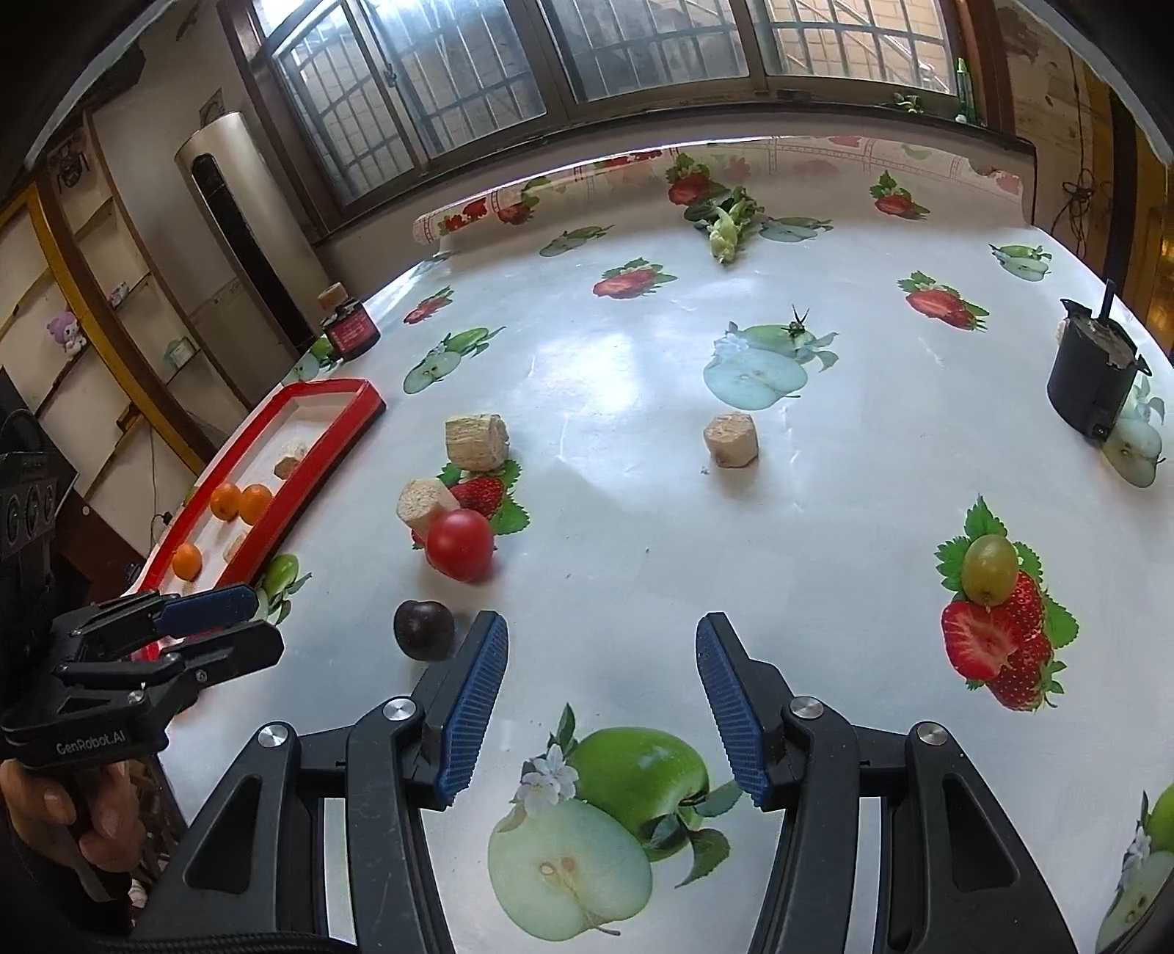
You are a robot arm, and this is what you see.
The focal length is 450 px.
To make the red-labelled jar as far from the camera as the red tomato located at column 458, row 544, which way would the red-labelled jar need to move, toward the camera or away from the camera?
toward the camera
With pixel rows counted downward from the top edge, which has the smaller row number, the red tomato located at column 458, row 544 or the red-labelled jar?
the red-labelled jar
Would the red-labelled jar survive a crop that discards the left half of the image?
no
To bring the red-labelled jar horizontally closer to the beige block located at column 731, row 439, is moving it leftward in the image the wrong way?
yes
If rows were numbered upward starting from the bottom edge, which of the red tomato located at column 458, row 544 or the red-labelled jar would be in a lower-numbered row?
the red tomato
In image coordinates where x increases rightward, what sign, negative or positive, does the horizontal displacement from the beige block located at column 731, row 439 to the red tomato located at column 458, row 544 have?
negative
